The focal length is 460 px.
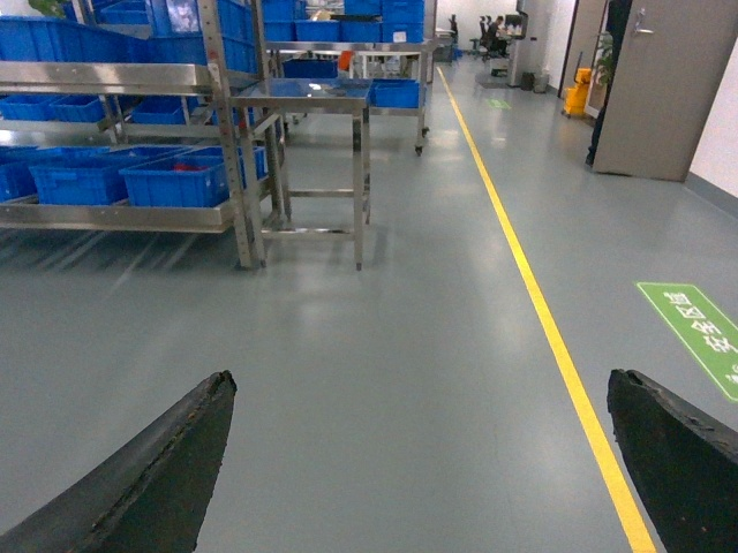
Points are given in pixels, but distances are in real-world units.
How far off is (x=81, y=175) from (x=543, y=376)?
200.4 centimetres

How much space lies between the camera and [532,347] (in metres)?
1.72

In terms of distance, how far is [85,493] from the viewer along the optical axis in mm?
65

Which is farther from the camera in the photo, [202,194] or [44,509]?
[202,194]

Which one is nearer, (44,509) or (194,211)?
(44,509)

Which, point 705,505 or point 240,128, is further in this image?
point 240,128

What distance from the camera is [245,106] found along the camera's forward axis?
183.6cm

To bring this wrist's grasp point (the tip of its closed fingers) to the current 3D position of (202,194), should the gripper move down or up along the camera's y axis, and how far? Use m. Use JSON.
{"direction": "up", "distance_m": 0.404}

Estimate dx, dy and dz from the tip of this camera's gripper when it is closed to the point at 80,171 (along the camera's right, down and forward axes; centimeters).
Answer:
(-125.3, -50.7, 182.7)

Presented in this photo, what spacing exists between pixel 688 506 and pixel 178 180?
204.3 cm

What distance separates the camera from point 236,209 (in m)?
2.04

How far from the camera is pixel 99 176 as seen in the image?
192.7 centimetres

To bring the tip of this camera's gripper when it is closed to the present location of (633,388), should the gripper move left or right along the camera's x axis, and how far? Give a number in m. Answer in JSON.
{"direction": "right", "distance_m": 0.043}

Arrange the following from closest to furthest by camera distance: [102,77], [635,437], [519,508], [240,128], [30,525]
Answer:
[30,525]
[635,437]
[519,508]
[102,77]
[240,128]

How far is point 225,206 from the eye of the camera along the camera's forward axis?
1993 mm

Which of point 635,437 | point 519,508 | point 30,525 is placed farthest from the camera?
point 519,508

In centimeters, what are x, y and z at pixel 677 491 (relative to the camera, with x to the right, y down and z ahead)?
(5.3, 3.6, 8.2)

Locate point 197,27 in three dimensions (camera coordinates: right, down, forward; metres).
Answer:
(-0.783, -1.135, 2.009)

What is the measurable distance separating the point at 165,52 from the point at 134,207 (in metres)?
0.74

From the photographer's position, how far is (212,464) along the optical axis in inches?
3.54

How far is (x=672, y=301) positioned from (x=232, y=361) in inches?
73.34

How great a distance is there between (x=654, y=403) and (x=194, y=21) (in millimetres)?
2399

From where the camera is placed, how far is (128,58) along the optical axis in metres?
2.08

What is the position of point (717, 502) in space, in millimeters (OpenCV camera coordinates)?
(54, 34, 74)

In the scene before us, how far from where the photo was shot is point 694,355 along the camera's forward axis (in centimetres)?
169.2

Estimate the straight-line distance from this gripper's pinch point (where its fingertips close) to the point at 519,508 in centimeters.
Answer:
123.5

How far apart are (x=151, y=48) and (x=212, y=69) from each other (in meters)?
0.74
